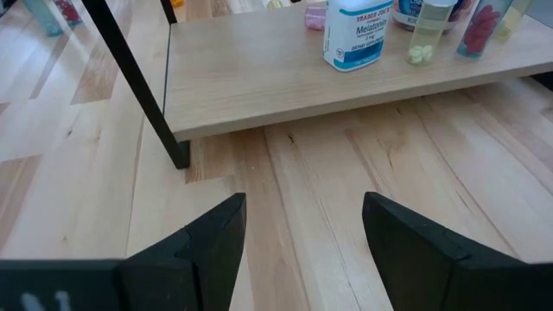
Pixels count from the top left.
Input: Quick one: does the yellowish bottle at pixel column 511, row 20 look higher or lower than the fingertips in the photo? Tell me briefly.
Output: The yellowish bottle at pixel column 511, row 20 is higher in the photo.
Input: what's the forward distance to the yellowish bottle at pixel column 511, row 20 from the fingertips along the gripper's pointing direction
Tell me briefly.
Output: 21.4cm more.
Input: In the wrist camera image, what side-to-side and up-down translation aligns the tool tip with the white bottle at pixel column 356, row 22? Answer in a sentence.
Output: 4.8cm right and 7.7cm up should do it.
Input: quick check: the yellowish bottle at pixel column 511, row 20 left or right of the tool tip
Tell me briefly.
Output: right
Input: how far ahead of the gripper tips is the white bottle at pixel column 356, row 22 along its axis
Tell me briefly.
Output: Looks like 15.6cm.
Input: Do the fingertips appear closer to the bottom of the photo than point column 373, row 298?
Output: No.
